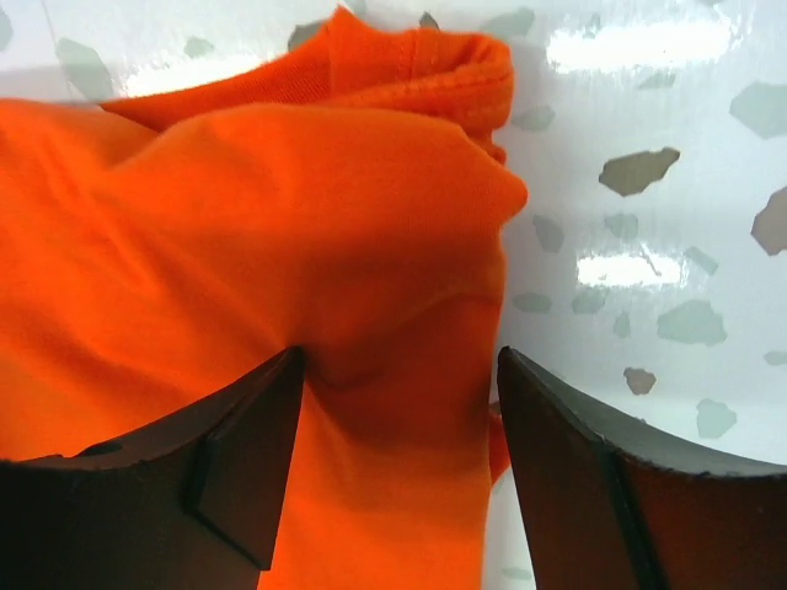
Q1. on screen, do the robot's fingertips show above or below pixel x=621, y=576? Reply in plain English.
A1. The robot's fingertips appear above pixel x=621, y=576 in the camera image.

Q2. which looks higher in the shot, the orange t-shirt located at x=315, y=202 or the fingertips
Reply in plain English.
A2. In the shot, the orange t-shirt located at x=315, y=202 appears higher than the fingertips.

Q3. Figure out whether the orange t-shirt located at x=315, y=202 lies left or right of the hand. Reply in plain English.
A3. With the gripper as reference, the orange t-shirt located at x=315, y=202 sits to the left.

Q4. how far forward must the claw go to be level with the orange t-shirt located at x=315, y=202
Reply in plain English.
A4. The gripper's remaining advance to be level with the orange t-shirt located at x=315, y=202 is 0.014 m.

